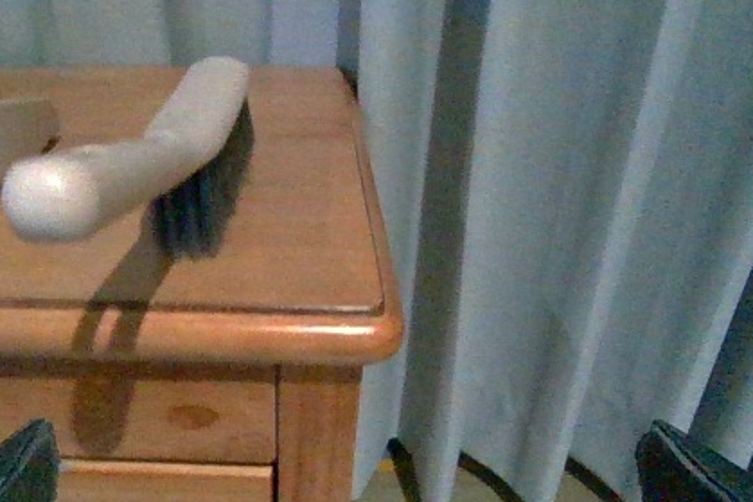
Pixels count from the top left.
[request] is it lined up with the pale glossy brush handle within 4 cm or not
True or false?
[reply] false
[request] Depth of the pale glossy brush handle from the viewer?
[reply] about 18.4 cm
